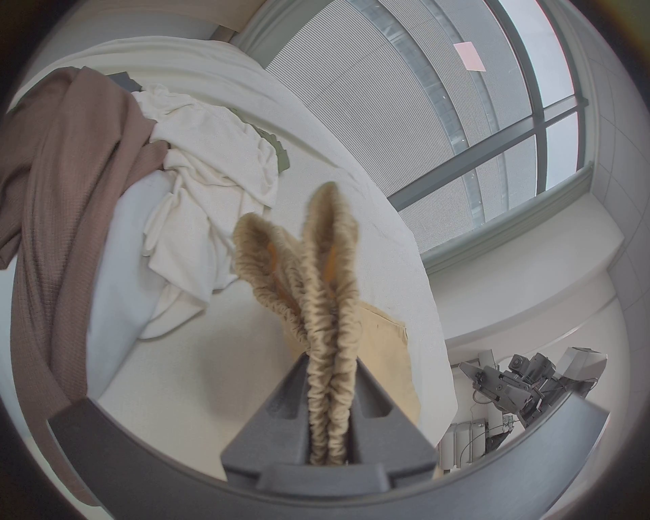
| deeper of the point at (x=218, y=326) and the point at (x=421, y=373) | The point at (x=421, y=373) |
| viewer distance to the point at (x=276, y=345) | 175 mm |
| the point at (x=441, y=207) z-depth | 1343 mm |
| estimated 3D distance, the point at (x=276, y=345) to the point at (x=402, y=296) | 480 mm |
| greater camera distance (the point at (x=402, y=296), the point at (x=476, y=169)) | The point at (x=476, y=169) |
